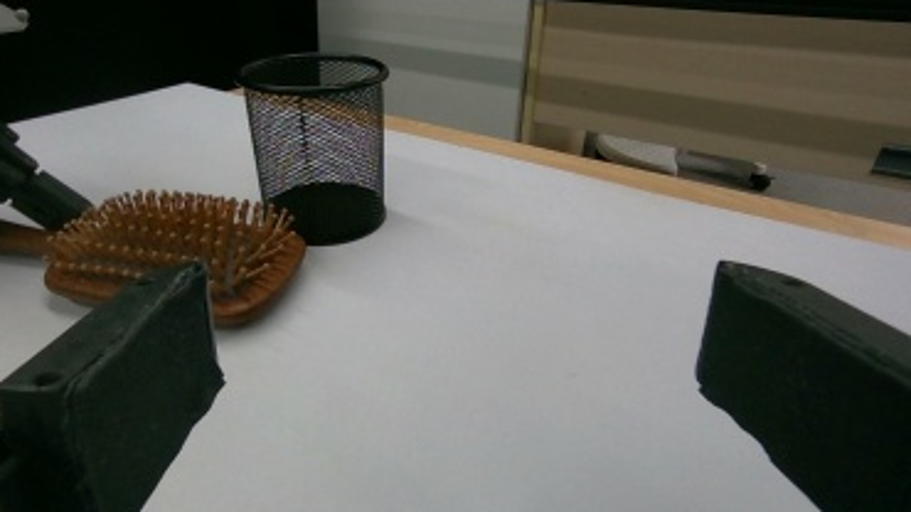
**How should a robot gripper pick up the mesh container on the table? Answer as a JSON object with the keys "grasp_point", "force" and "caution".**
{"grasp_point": "the rim or opposite sides of the wall", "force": "gentle", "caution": "avoid squeezing hard enough to bend the thin mesh, and avoid bumping the nearby brush"}

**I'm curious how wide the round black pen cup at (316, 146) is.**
7.7 centimetres

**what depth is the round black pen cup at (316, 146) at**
30.5 centimetres

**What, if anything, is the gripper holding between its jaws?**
The gripper isn't holding anything; its jaws are open and empty.

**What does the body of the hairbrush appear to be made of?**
It appears to be made of wood.

